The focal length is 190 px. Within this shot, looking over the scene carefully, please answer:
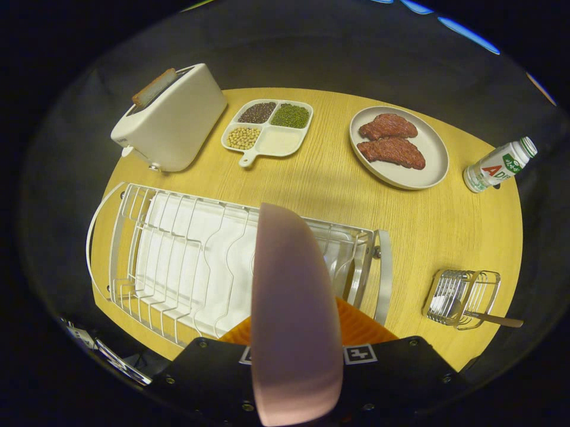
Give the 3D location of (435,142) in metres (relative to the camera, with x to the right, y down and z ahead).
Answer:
(0.276, -0.163, 0.262)

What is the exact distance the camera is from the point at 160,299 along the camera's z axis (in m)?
0.277

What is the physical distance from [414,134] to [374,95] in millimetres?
159

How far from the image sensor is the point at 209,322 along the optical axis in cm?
26.0

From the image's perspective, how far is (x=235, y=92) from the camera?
38.4 cm

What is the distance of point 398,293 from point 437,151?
11.68 inches

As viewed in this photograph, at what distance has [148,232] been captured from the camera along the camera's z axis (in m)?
0.313

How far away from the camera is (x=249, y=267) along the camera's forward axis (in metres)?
0.270

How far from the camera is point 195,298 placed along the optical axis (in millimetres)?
272

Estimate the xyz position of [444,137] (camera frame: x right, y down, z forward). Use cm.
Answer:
(32.9, -19.6, 27.9)

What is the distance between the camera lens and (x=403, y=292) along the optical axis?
227mm

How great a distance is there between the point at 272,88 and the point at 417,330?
2.076 ft

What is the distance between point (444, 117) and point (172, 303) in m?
0.738

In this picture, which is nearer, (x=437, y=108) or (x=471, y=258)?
(x=471, y=258)

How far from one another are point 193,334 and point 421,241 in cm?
42.6

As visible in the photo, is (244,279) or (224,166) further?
(224,166)

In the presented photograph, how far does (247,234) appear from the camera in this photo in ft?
0.927

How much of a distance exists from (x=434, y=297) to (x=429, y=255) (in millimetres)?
78

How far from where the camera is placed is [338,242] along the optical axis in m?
0.258

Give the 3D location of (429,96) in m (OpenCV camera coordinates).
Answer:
(0.307, -0.313, 0.265)
